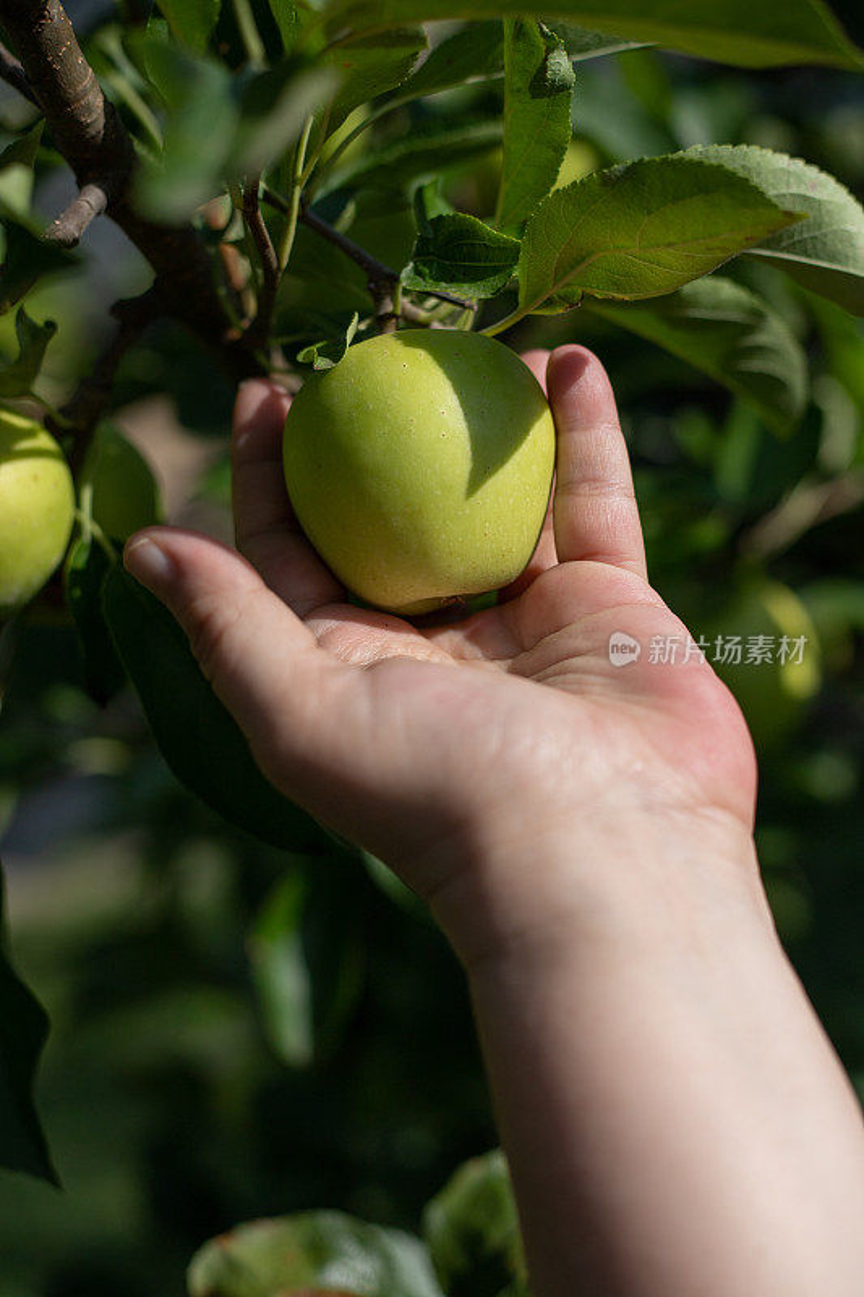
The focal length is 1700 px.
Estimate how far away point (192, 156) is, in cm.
30.1
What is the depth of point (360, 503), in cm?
41.4
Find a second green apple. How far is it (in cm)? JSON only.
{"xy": [420, 466], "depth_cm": 40.8}
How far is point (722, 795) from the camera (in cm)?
40.4
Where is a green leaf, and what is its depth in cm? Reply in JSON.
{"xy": [639, 232], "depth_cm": 38.7}
